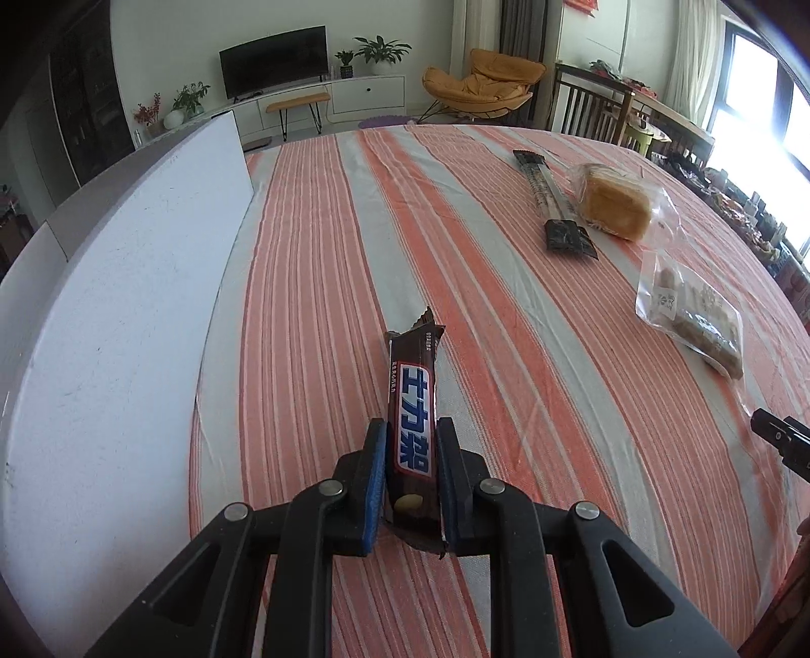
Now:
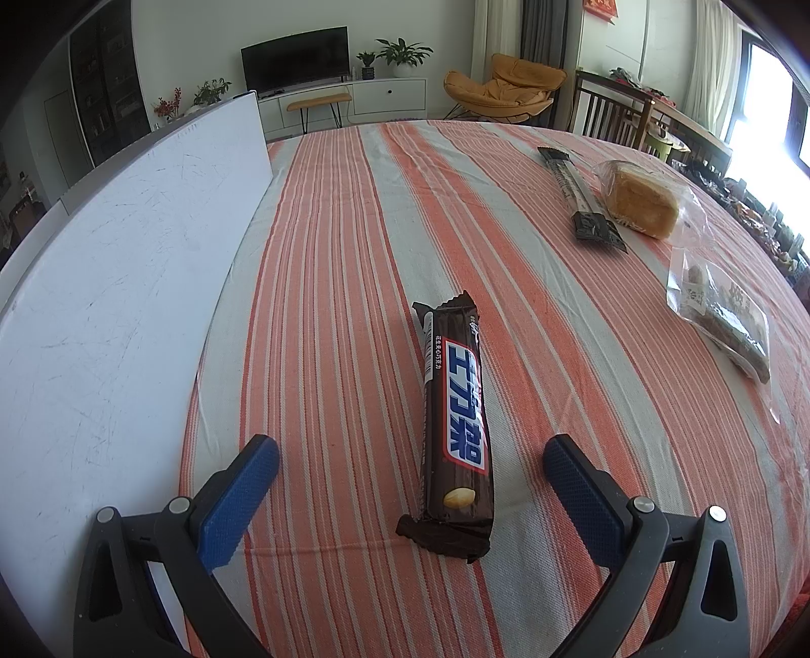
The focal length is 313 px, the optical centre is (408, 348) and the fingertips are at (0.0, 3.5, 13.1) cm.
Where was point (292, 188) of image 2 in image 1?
[273, 205]
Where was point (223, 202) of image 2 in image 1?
[207, 228]
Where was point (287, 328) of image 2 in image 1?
[275, 351]
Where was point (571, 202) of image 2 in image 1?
[544, 209]
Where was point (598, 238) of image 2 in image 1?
[569, 246]
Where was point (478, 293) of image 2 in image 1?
[449, 309]
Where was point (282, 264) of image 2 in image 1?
[267, 287]
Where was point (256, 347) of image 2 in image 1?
[249, 371]
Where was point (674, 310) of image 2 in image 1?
[643, 316]
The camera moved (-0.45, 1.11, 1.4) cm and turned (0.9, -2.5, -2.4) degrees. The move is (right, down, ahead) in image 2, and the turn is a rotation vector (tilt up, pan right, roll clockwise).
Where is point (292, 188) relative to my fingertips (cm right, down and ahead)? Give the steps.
Match in image 1: (273, 205)
Lens distortion: too large to triangulate
Depth ≈ 24.4 cm
Right of the camera ≈ -10.6 cm
Down from the camera ≈ -14.6 cm
From the fingertips = (right, down, depth) - fingertips = (-10.6, -14.6, 24.4) - (0.0, 3.5, 13.1) = (-10.6, -18.1, 11.3) cm
Between the fingers? no
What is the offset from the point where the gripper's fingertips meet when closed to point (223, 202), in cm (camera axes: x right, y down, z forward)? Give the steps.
Match in image 1: (207, 228)
Lens distortion: too large to triangulate
Depth ≈ 16.1 cm
Right of the camera ≈ -12.1 cm
Down from the camera ≈ -9.5 cm
From the fingertips = (right, down, depth) - fingertips = (-12.1, -9.5, 16.1) - (0.0, 3.5, 13.1) = (-12.1, -13.0, 3.0) cm
Between the fingers? no
